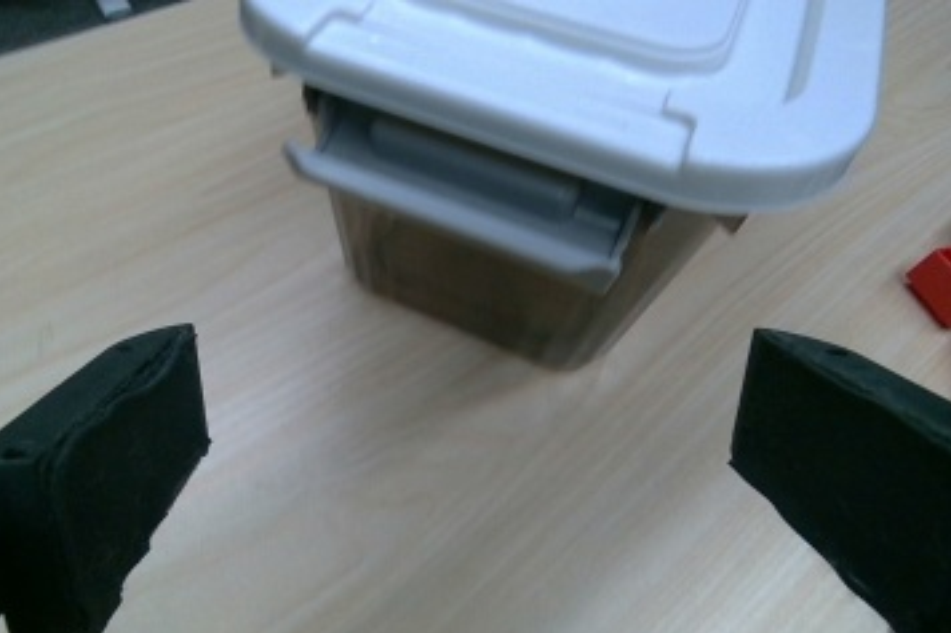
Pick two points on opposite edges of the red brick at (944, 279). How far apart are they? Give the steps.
Physical size ≈ 3.6 cm
Edges: (944, 249), (944, 327)
Apparent size = 327 - 249 = 78 px
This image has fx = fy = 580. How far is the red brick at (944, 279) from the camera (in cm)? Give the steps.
Depth = focal length * physical size / apparent size = 580 * 3.6 / 78 = 26.8 cm
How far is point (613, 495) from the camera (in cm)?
21.7
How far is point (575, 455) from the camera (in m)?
0.225
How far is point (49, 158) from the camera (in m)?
0.303
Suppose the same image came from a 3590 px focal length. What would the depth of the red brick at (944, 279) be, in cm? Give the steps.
Depth = focal length * physical size / apparent size = 3590 * 3.6 / 78 = 165.7 cm
